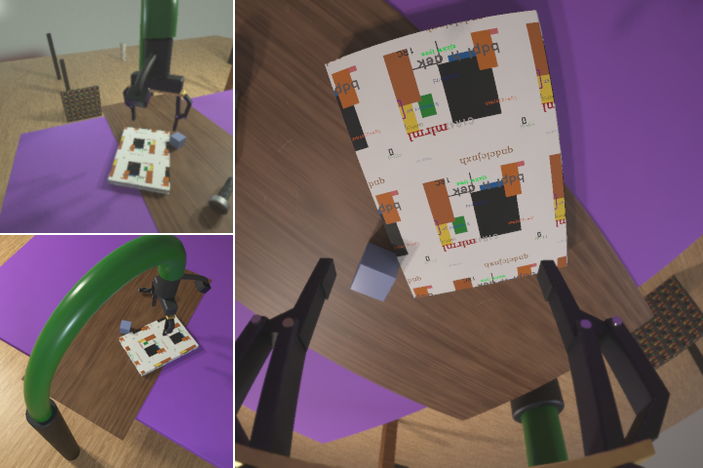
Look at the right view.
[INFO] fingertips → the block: 12.1 cm
